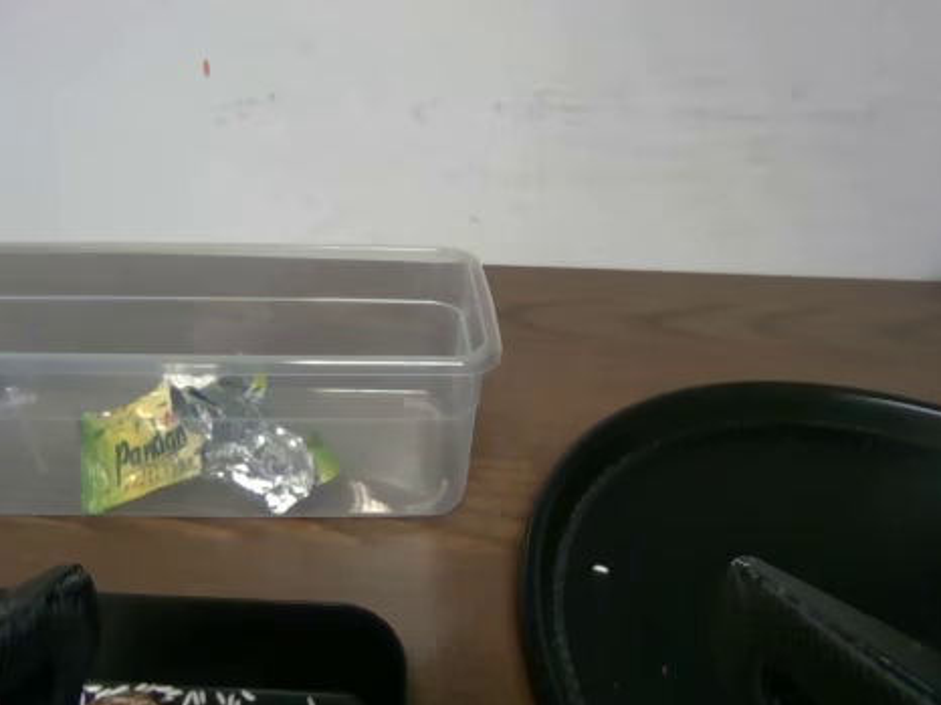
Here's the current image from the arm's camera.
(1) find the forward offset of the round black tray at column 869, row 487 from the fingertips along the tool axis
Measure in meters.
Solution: 0.219
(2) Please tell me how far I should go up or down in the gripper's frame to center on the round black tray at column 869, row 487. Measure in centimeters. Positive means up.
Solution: -14.4
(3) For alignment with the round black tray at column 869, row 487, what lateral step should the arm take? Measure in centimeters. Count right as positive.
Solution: 25.2
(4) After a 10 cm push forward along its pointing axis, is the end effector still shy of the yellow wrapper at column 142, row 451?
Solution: Yep.
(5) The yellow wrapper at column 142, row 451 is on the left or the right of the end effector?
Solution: left
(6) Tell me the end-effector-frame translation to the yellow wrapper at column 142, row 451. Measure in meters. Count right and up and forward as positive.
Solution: [-0.123, -0.096, 0.183]
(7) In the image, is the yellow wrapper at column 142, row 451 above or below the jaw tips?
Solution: Above.
